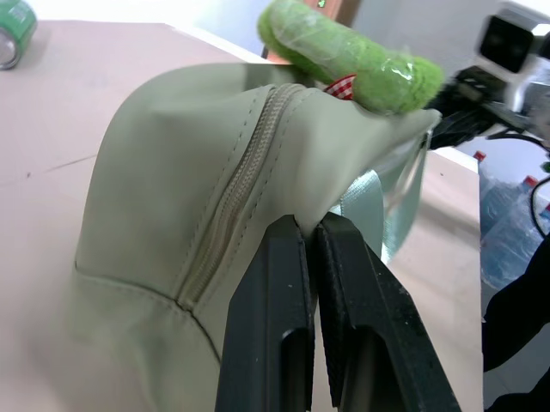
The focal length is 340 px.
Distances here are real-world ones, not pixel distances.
spatial distance the spot at pixel (535, 77) to the spot at pixel (305, 299): 31.3 centimetres.
the spot at pixel (305, 299) vs the spot at pixel (465, 385) closest: The spot at pixel (305, 299).
the spot at pixel (339, 287) depth estimate: 6.5 centimetres.
